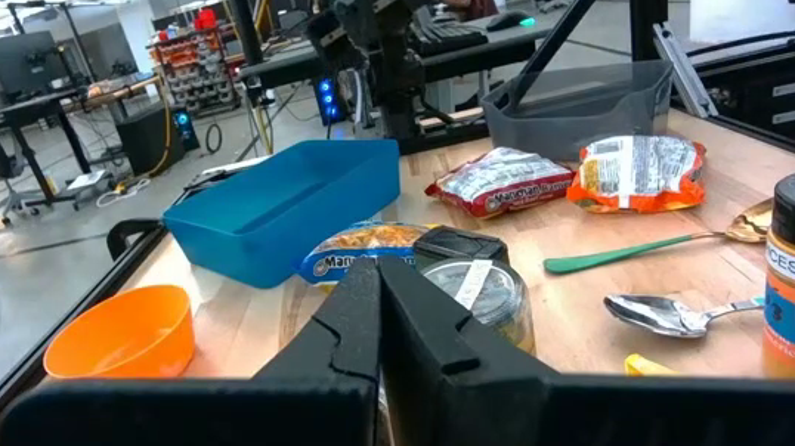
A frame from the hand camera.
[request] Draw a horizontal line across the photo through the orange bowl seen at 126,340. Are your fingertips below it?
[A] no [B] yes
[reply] [A] no
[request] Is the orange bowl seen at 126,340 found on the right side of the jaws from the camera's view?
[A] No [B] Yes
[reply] [A] No
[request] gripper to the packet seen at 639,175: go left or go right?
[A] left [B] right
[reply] [B] right
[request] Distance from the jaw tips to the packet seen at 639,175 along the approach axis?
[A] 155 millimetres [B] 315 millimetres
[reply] [B] 315 millimetres
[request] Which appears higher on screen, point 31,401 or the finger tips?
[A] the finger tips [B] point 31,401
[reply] [A] the finger tips
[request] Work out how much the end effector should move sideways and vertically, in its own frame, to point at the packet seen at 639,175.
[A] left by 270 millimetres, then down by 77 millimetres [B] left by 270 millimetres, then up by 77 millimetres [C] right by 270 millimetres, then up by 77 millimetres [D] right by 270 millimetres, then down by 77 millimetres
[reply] [D] right by 270 millimetres, then down by 77 millimetres
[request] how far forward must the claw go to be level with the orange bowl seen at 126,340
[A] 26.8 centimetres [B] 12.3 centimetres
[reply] [A] 26.8 centimetres
